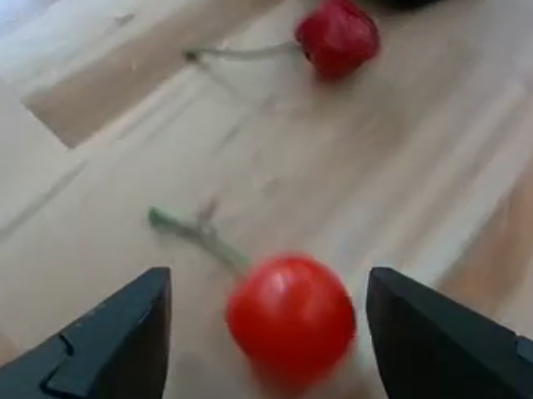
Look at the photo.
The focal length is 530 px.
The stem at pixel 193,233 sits 4.8 in from the camera.
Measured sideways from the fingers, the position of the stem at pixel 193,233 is 0.7 in left.
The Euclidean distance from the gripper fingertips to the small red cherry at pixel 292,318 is 0.4 in.
